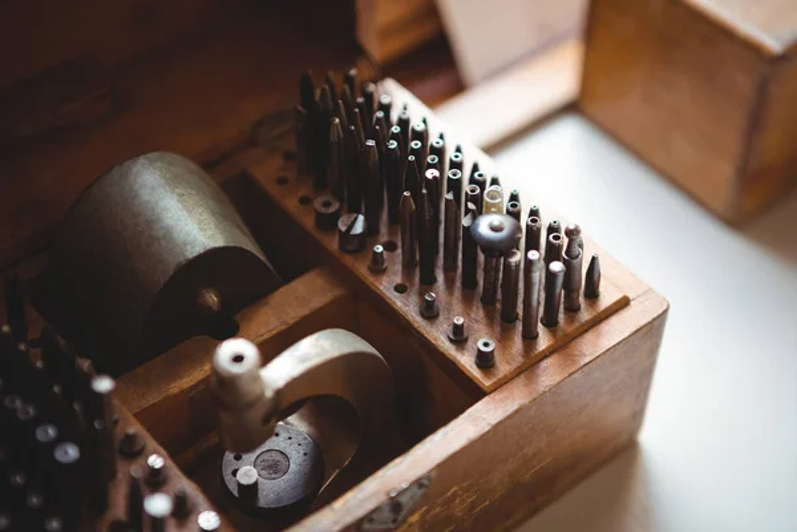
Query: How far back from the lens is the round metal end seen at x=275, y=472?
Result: approximately 61.1 centimeters
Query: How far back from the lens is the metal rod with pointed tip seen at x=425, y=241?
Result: approximately 61.7 centimeters
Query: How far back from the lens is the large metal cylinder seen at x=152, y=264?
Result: approximately 60.1 centimeters
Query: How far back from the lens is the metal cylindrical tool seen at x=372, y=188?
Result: approximately 63.0 centimeters
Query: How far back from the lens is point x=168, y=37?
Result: approximately 71.4 centimeters
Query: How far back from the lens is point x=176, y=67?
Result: approximately 71.1 centimeters
